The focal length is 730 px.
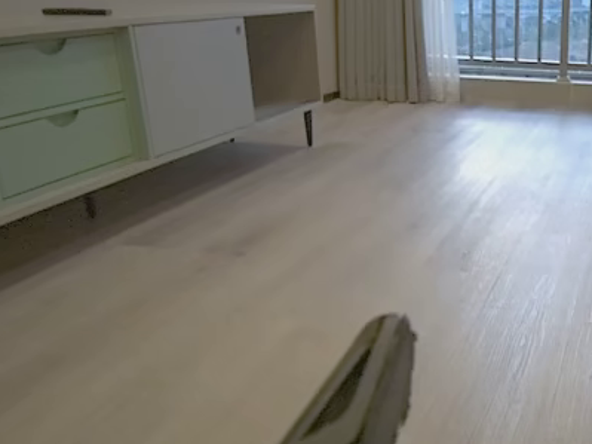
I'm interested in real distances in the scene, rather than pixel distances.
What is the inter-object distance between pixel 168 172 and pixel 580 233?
4.460 ft

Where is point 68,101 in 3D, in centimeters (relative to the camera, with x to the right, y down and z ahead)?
(-44.8, -25.1, 177.2)

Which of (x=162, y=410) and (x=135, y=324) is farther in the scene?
(x=135, y=324)

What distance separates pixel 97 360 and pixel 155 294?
10.38 inches

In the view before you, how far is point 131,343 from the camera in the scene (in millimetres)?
1440

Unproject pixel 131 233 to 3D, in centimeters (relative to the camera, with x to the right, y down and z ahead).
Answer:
(-37.8, 3.0, 204.0)

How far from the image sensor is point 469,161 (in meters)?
2.545

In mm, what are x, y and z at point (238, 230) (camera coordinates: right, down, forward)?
(-132, 24, 2002)

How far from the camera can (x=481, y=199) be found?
2080mm

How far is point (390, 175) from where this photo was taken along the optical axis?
2.404 m

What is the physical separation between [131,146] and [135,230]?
22.2cm

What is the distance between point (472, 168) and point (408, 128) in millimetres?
722

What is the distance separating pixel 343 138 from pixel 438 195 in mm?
871

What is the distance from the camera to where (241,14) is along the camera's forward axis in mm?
2288

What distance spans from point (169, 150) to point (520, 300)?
39.84 inches

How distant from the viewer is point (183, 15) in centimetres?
206.6

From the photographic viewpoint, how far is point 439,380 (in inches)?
46.46

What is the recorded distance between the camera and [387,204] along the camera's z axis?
6.939 feet

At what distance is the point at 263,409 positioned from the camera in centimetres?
117.9
